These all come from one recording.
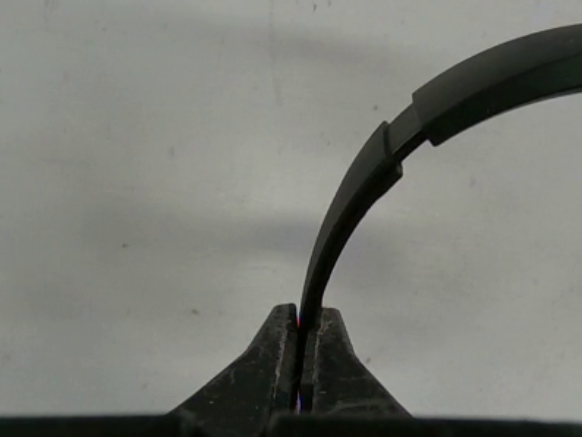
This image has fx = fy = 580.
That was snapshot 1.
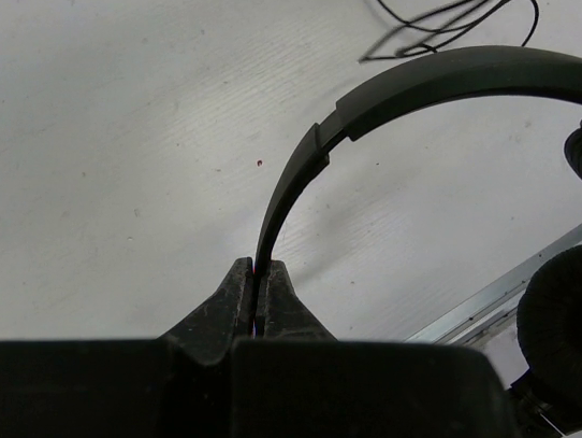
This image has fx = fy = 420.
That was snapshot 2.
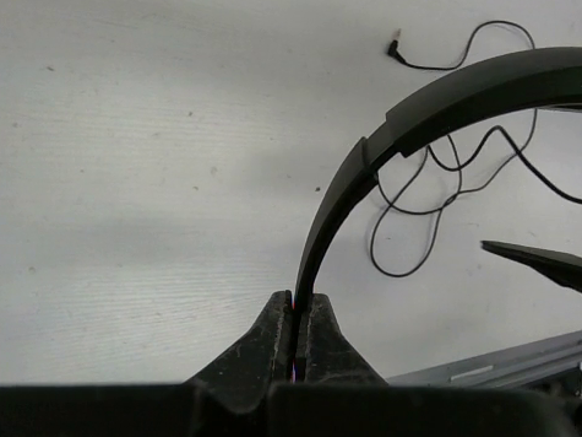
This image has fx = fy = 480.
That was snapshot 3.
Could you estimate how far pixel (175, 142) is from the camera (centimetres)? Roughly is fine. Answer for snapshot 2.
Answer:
Roughly 31 cm.
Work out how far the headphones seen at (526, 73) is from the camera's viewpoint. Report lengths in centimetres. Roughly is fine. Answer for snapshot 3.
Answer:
Somewhere near 9 cm.
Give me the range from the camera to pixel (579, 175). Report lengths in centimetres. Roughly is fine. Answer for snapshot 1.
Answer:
Maybe 33 cm.
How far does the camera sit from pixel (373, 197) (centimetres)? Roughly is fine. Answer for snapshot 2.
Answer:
Around 34 cm.
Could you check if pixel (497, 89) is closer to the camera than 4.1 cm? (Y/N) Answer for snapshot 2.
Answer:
N
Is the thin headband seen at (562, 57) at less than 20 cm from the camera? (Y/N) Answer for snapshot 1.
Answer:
Y
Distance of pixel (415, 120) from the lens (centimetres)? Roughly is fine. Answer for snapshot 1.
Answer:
11 cm or so.
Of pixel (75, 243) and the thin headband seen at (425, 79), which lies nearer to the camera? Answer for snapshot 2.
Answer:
The thin headband seen at (425, 79), I think.
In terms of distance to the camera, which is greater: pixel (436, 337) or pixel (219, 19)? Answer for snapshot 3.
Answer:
Pixel (436, 337), I'd say.
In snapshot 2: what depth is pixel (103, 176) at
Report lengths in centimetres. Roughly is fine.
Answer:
Around 30 cm.
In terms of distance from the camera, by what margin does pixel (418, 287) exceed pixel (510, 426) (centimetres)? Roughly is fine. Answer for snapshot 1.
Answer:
Estimated 28 cm.
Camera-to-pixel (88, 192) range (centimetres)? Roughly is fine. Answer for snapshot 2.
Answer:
It's 30 cm away.
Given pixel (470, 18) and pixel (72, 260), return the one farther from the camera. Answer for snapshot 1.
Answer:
Pixel (470, 18) lies farther out.
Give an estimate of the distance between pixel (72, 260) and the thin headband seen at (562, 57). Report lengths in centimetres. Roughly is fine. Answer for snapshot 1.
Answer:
The distance is about 24 cm.
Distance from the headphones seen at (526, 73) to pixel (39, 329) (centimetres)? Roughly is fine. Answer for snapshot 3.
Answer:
Around 33 cm, point to point.
